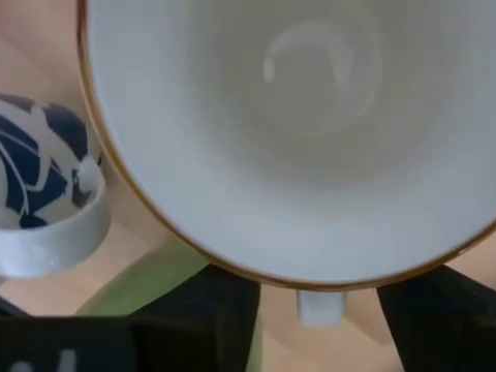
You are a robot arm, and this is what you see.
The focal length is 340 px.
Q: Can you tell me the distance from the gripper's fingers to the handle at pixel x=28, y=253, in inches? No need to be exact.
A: 3 in.
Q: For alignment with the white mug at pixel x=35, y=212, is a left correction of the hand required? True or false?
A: True.
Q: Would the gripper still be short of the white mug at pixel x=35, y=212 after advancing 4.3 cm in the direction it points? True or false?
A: False.
